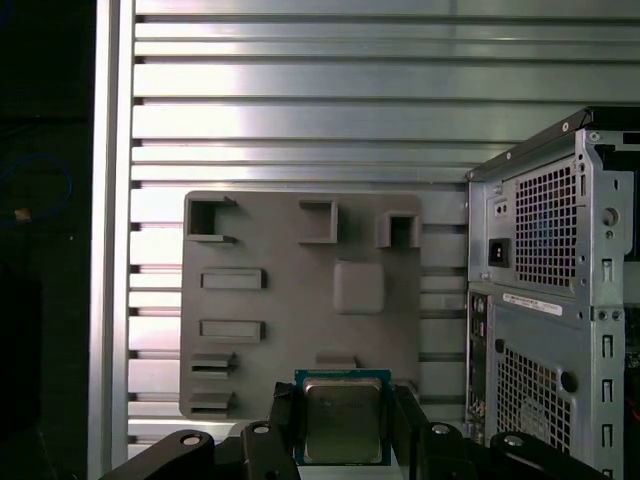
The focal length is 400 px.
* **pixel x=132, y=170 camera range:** 371 mm
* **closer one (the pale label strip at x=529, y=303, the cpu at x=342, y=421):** the cpu
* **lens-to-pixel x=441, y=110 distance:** 372 mm
